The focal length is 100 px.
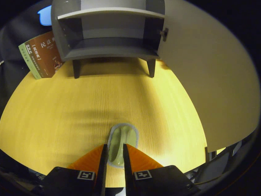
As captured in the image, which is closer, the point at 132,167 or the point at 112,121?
the point at 132,167

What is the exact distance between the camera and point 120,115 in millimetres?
209

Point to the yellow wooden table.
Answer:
(55, 113)

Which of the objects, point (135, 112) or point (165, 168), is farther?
point (135, 112)

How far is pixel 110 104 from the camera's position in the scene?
0.23 m

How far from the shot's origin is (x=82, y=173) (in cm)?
5.1

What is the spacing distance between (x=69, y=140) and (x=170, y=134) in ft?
0.70

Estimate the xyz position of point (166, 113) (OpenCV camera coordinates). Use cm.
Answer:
(8.8, 4.1, 23.0)

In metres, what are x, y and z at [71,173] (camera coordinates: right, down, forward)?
(-0.045, 0.070, 0.048)

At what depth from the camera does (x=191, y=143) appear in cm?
18.5

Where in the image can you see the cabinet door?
(209, 76)

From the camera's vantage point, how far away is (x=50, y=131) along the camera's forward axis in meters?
0.15

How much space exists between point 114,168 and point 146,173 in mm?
113

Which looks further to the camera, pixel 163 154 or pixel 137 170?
pixel 163 154

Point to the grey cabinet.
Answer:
(107, 27)

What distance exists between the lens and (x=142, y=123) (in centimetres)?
20.5

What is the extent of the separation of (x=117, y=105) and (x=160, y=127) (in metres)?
0.11

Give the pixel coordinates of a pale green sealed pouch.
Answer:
(122, 140)

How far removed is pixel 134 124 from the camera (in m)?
0.20

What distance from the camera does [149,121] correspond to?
0.21 m

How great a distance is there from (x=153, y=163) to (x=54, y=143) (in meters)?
0.19
